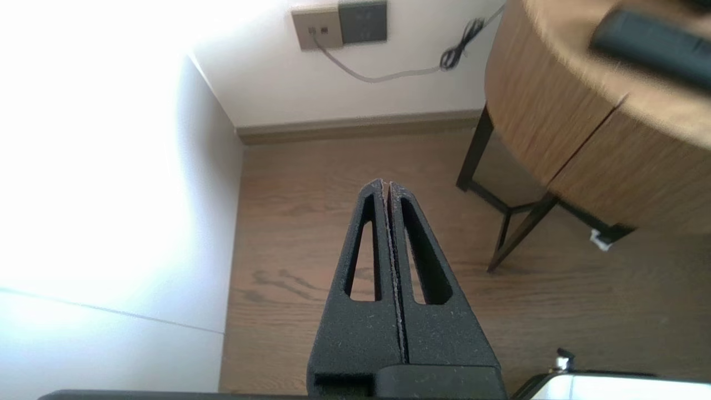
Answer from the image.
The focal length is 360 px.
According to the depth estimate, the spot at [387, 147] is 97.1 centimetres from the camera.
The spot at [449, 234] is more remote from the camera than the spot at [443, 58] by 13.2 centimetres.
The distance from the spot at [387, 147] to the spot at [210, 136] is 44.1 centimetres.
